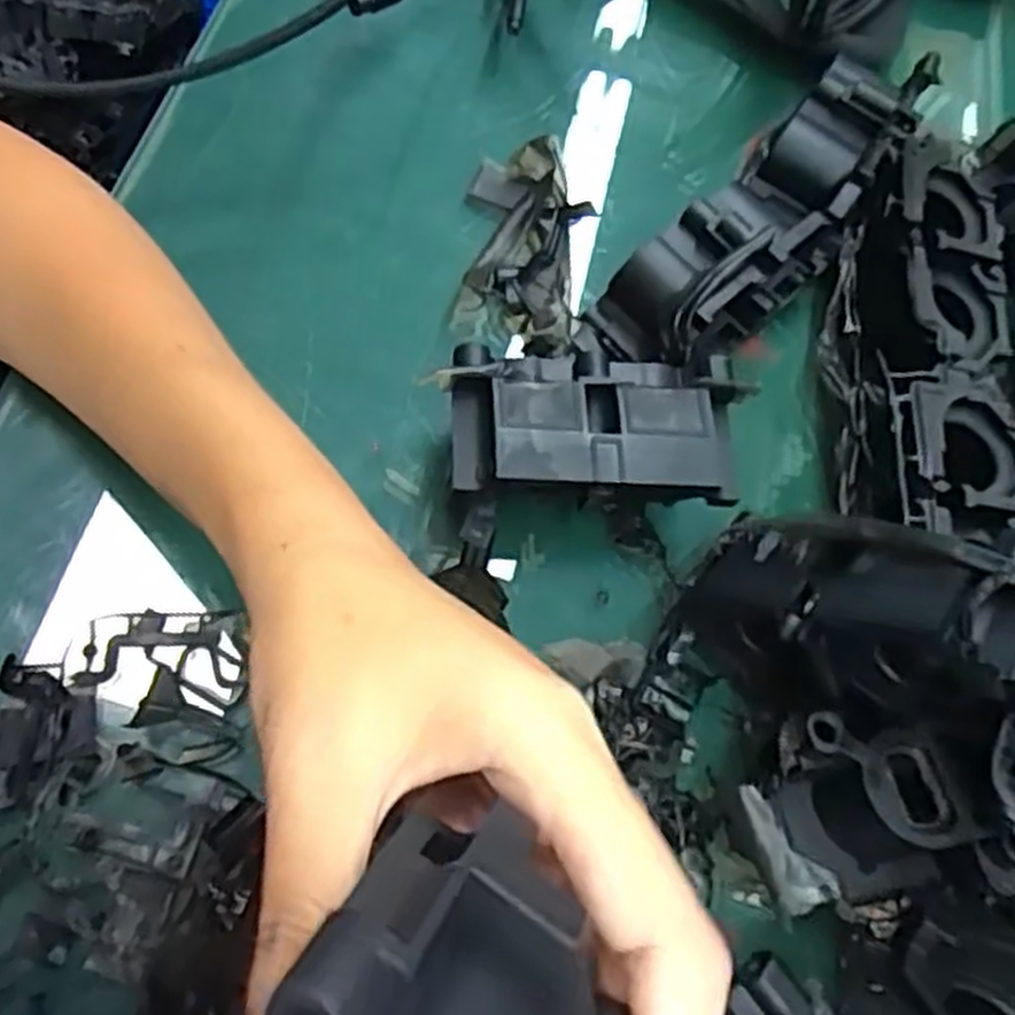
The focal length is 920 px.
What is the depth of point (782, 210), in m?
0.36
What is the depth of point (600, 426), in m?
0.30
